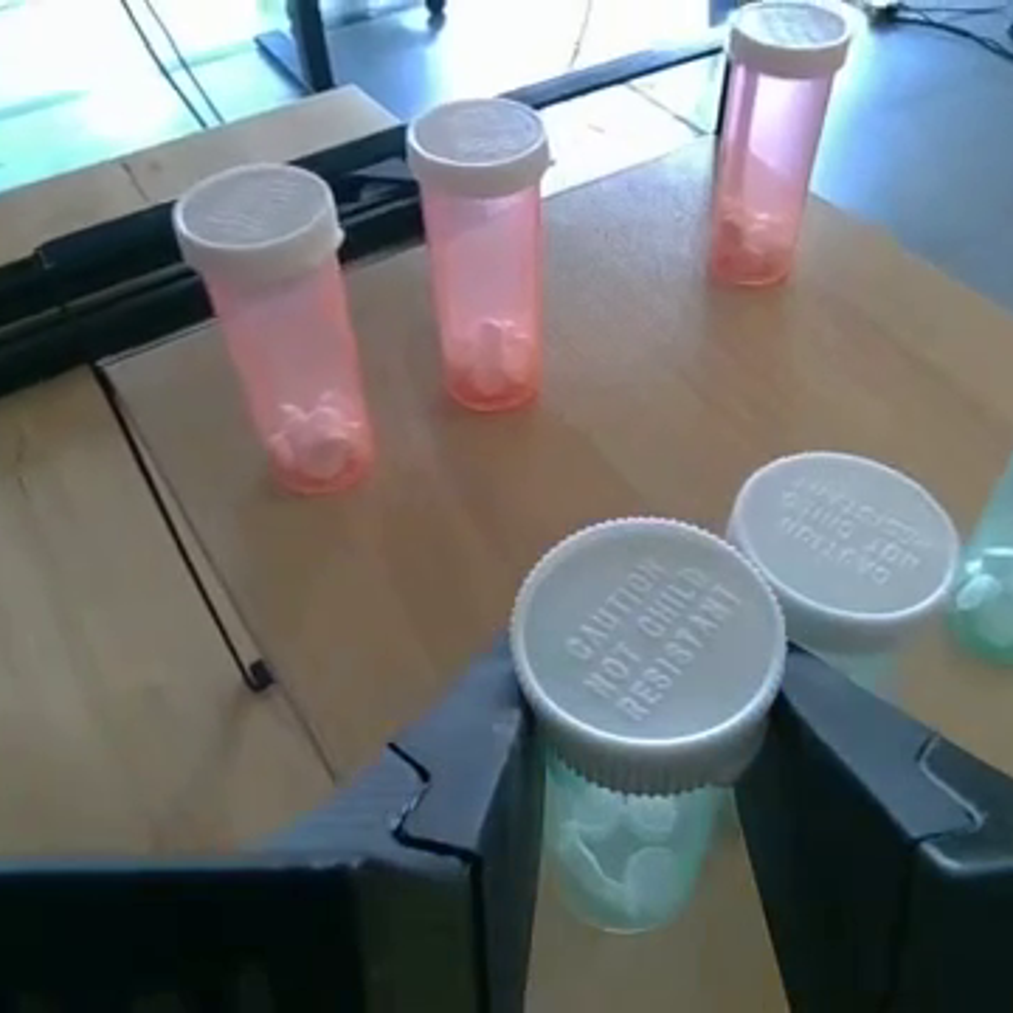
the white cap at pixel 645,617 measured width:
26 millimetres
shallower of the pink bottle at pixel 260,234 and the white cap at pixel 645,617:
The white cap
